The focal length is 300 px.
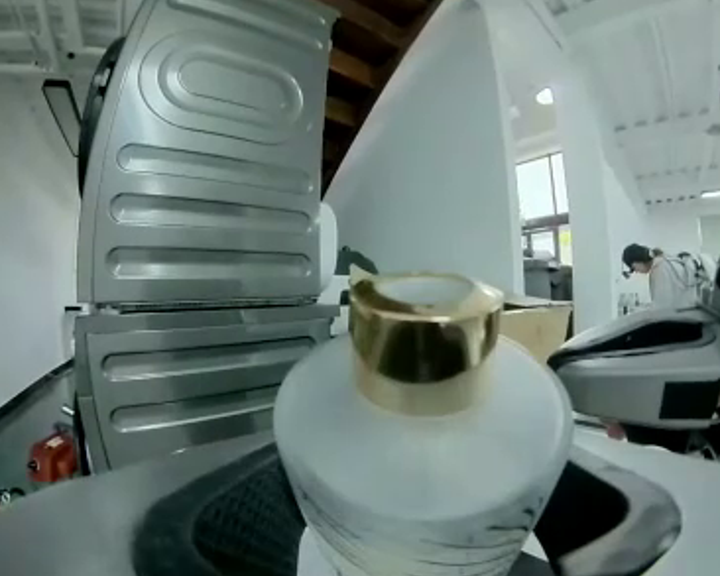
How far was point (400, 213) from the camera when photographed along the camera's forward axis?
157.3cm

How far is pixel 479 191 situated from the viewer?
45.98 inches

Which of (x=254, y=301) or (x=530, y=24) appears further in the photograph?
(x=530, y=24)

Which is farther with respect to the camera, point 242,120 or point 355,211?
point 355,211

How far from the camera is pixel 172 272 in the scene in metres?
0.49

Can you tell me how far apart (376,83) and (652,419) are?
186.9 cm

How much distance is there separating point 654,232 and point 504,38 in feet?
18.62

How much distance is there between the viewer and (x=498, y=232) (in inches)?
43.24

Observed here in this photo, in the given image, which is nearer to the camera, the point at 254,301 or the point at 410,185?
the point at 254,301

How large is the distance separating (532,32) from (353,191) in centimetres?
144.9

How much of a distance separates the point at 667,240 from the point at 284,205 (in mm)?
6885

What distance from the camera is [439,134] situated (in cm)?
133.4

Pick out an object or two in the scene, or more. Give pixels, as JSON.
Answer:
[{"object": "frosted white bottle", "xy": [423, 459]}]

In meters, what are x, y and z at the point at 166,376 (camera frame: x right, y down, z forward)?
(-0.346, 0.153, 0.482)

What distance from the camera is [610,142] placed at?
2189 millimetres

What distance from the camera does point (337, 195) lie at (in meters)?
2.10

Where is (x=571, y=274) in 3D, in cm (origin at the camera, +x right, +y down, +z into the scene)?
(134.4, -9.3, 160.5)

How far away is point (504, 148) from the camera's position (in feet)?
3.48
